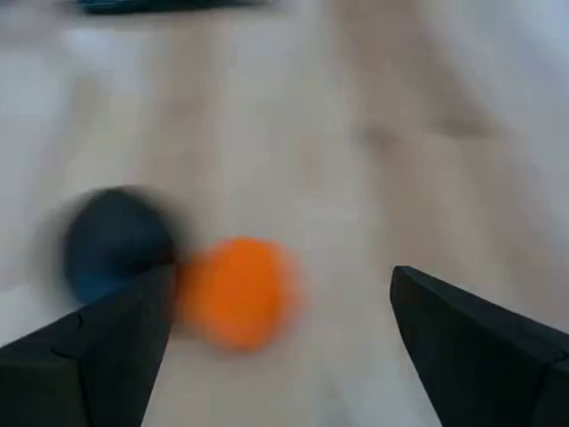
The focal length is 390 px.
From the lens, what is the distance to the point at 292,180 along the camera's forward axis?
21.1 centimetres

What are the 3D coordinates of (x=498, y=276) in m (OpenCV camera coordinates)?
(0.092, 0.028, 0.175)

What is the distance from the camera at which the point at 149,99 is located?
0.847 ft

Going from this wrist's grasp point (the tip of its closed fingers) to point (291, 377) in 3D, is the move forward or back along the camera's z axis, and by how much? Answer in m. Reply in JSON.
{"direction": "forward", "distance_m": 0.041}

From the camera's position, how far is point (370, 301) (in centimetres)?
16.9

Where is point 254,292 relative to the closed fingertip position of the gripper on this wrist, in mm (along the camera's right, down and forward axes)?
(-12, 9, 29)

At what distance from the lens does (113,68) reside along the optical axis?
0.928 feet

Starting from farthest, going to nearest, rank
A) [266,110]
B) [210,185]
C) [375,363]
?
[266,110]
[210,185]
[375,363]

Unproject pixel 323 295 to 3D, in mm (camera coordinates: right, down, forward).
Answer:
(16, 36, 171)

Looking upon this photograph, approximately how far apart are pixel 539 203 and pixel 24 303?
25.2 centimetres

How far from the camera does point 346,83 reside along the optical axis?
0.857 ft

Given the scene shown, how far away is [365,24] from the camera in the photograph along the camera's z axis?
0.304m

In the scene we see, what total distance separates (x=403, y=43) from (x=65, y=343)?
295 mm

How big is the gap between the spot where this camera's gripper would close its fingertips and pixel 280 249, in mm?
76

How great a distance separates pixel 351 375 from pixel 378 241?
64 mm

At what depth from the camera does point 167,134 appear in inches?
9.30

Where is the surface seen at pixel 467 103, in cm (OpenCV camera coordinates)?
(11.0, -6.6, 24.4)

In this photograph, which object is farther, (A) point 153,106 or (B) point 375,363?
(A) point 153,106

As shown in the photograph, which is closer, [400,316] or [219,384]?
[400,316]

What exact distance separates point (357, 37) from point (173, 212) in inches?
7.75

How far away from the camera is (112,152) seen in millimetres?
228

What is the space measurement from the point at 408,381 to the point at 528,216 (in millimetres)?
103

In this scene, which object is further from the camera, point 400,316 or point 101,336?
point 400,316

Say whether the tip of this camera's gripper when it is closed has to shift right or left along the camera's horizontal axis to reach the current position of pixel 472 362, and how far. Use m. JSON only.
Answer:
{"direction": "right", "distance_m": 0.035}

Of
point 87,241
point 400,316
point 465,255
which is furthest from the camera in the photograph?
point 465,255

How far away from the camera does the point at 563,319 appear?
6.44 inches

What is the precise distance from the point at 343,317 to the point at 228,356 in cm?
5.0
